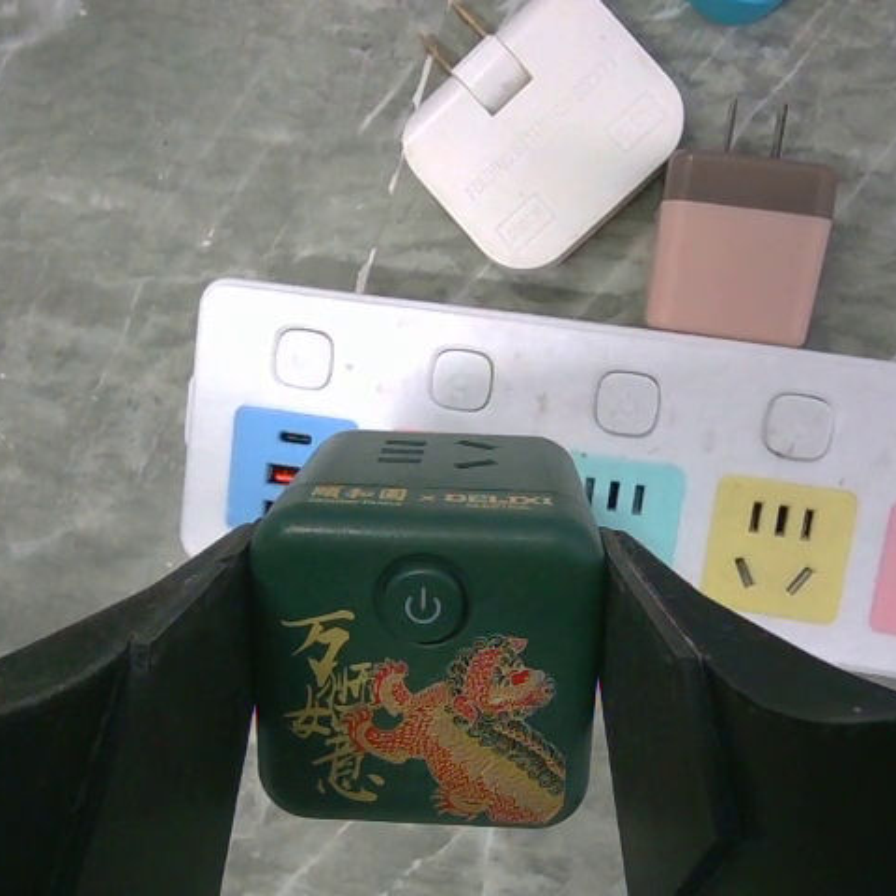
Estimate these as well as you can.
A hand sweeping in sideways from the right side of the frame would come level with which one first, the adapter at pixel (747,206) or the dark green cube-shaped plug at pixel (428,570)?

The adapter

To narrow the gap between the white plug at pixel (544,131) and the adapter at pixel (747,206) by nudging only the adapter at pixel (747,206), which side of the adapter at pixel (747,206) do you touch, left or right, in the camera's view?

Right

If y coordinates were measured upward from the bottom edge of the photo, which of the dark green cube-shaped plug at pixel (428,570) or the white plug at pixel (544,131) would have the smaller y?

The dark green cube-shaped plug

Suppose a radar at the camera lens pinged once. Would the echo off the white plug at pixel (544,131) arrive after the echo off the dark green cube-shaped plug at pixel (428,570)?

Yes

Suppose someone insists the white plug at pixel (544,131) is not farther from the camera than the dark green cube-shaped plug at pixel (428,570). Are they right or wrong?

Wrong

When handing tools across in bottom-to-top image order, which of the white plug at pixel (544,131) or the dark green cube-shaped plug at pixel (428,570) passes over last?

The white plug

